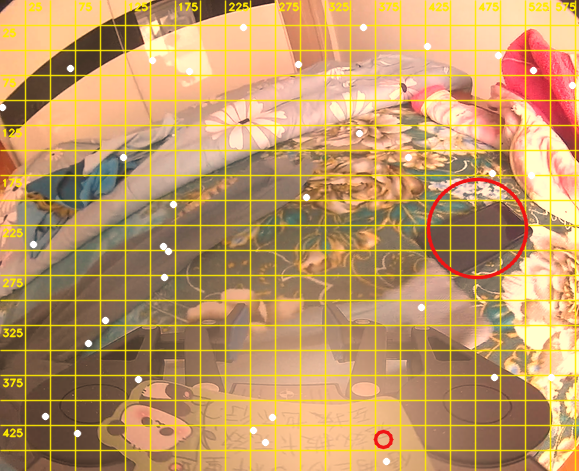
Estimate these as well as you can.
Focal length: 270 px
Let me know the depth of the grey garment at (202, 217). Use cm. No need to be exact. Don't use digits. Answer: Forty-six centimetres
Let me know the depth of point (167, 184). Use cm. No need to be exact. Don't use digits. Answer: Fifty-six centimetres
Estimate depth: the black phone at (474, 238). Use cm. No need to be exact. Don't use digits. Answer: Twenty-seven centimetres
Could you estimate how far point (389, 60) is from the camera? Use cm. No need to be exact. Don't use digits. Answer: Seventy-six centimetres
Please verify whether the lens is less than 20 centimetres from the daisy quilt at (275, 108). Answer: No
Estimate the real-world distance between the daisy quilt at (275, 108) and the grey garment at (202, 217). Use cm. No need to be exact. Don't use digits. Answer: Thirty-four centimetres
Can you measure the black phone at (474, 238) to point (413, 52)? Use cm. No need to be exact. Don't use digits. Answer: Two hundred forty-one centimetres
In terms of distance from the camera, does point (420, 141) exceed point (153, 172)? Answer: No
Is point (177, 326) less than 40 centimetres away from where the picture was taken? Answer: Yes
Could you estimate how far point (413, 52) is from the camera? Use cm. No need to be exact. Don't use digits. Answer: One hundred seventy-two centimetres
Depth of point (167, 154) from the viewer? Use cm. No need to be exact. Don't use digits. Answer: Fifty-seven centimetres
